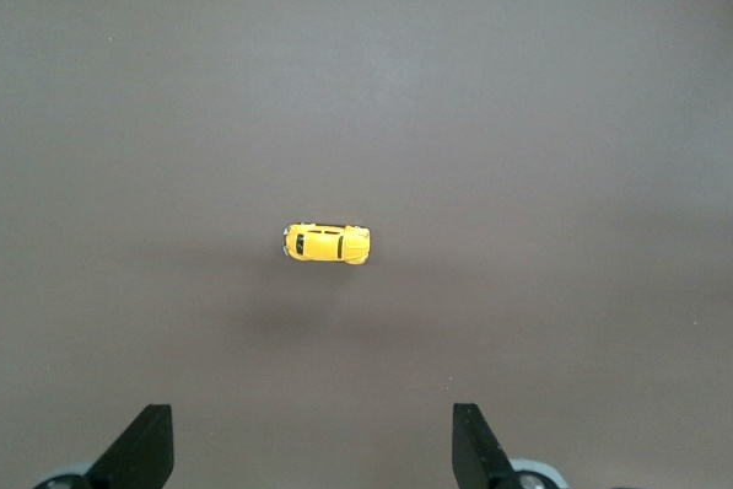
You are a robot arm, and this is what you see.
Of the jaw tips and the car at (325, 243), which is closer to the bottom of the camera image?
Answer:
the jaw tips
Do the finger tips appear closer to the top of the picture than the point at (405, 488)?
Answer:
yes
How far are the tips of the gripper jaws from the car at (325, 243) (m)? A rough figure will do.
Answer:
0.42 m
